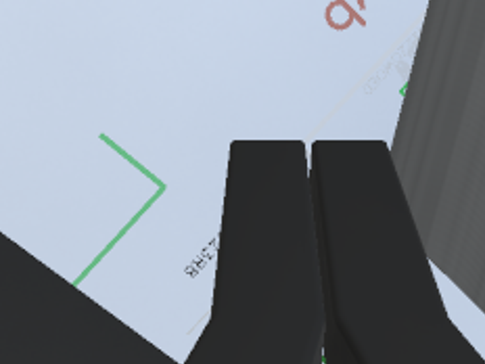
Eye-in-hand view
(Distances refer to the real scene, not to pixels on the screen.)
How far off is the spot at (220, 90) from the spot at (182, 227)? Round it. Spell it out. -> one inch
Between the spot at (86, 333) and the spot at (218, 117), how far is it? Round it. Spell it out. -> two inches
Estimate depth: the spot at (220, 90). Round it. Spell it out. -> five inches
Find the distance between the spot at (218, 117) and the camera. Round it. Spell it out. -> five inches
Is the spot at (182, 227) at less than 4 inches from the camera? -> no
